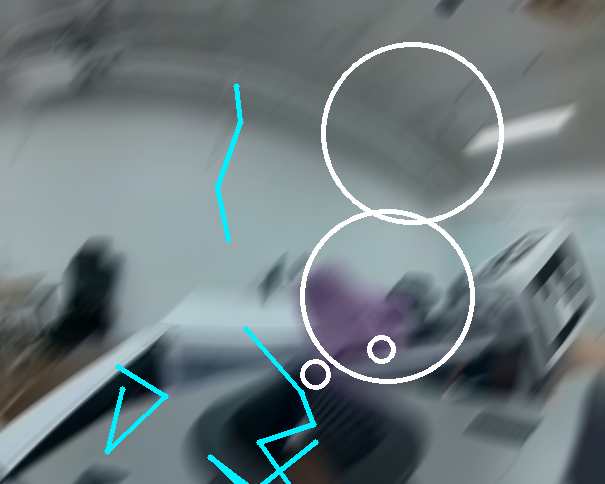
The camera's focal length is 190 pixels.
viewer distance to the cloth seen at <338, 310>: 11.9 cm
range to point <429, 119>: 241.9 cm
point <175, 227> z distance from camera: 167.8 cm
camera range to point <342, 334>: 11.6 cm
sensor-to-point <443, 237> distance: 323.3 cm
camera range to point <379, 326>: 11.6 cm
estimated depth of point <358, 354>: 11.3 cm
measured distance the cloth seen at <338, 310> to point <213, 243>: 193.5 cm
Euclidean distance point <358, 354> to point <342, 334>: 1.8 cm
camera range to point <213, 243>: 182.1 cm
